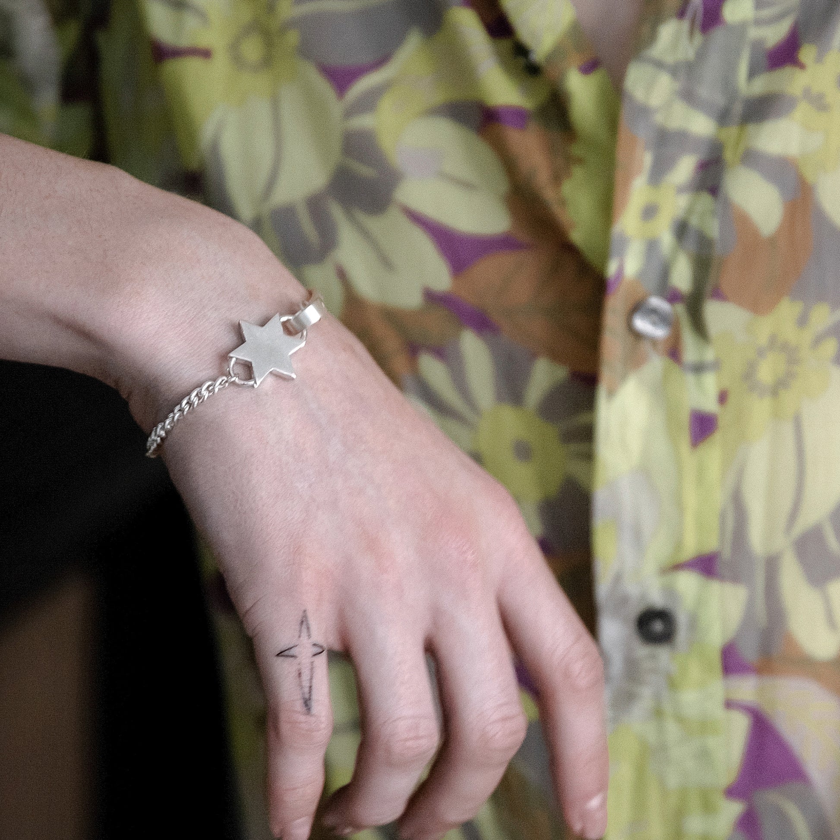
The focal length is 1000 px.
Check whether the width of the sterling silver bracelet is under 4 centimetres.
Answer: Yes.
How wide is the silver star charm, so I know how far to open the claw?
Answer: 1.9 centimetres.
